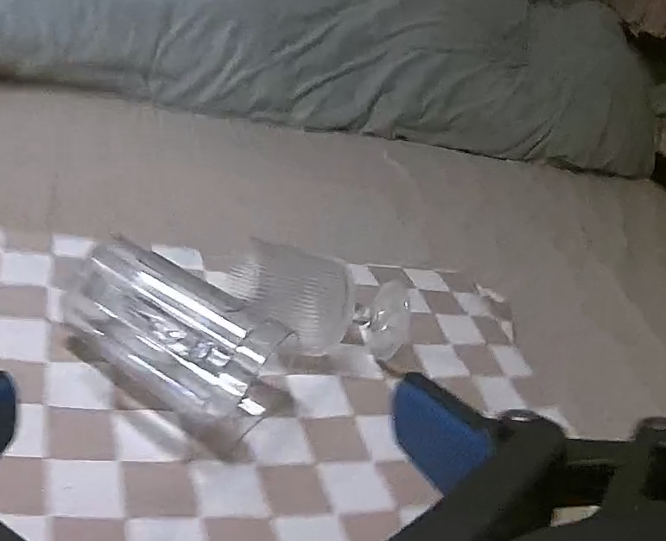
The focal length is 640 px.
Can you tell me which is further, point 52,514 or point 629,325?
point 629,325

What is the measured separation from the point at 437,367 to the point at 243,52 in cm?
73.0

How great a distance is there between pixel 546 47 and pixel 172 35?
3.063ft

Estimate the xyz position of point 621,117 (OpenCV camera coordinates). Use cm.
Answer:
(70.4, -34.4, 140.8)

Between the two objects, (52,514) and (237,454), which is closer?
(52,514)

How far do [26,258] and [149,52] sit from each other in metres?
0.626

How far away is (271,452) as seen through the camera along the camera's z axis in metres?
0.385

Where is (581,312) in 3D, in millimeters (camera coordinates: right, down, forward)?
(351, 61, 858)

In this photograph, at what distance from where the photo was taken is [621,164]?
1.421m

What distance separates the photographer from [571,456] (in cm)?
9.4

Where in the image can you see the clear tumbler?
[174, 334]

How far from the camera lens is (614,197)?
4.355ft

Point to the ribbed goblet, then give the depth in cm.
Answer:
(294,291), 44.1 cm

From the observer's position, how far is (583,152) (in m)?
1.360

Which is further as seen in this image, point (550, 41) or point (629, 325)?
point (550, 41)

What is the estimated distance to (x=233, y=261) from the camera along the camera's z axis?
546mm

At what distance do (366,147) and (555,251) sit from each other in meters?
0.373

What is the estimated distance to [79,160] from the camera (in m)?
0.776

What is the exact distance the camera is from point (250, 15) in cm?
105.1
